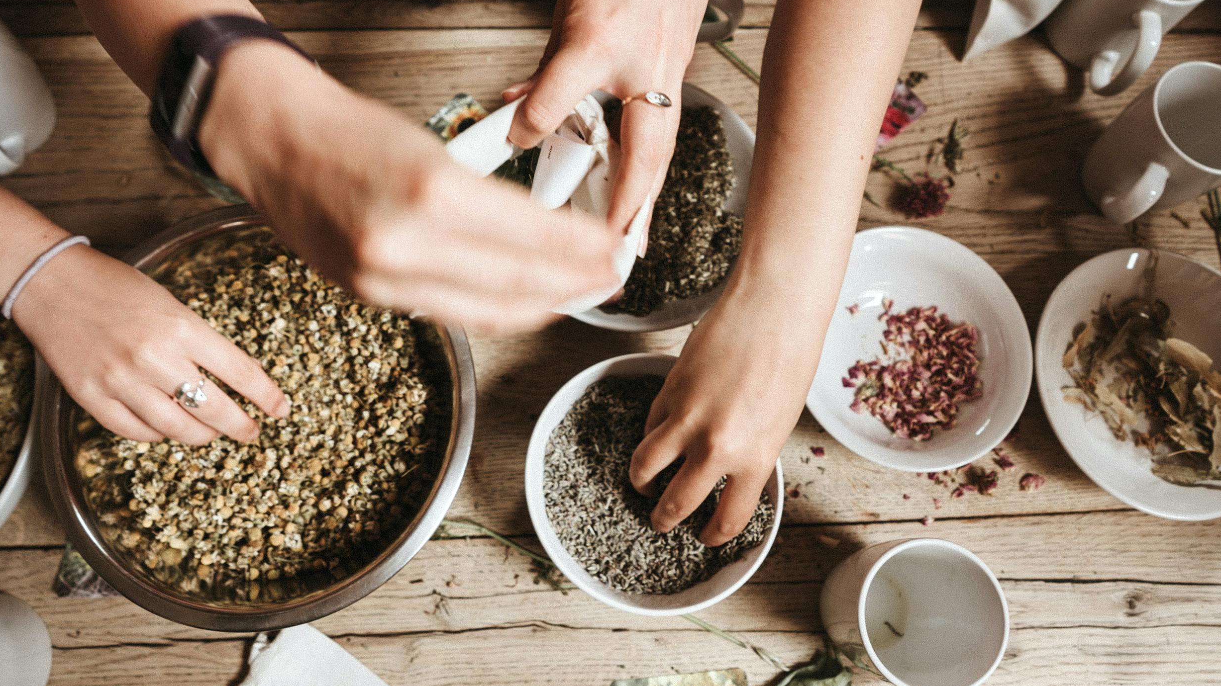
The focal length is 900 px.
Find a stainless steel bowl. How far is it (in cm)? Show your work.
Position in the image: (211, 609)
Opposite edges: (43, 464), (456, 493)
Span in pixels = sqrt((456 - 43)^2 + (493 - 464)^2) = 414 px
Physical span: about 23.6 cm
Depth = focal length * physical span / span in pixels = 900 * 23.6 / 414 = 51.3 cm
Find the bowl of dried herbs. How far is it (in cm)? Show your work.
Position in the image: (295, 468)
Opposite edges: (110, 584), (429, 322)
Span in pixels = sqrt((429 - 110)^2 + (584 - 322)^2) = 413 px
Physical span: about 25.4 cm
Depth = focal length * physical span / span in pixels = 900 * 25.4 / 413 = 55.4 cm
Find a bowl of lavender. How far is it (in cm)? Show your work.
Position in the image: (618, 512)
Opposite edges: (555, 395), (704, 607)
Span in pixels = sqrt((704 - 555)^2 + (607 - 395)^2) = 259 px
Physical span: about 16.1 cm
Depth = focal length * physical span / span in pixels = 900 * 16.1 / 259 = 55.9 cm
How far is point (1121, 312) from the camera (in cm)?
61.1
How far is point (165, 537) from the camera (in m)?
0.537
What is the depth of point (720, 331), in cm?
50.4
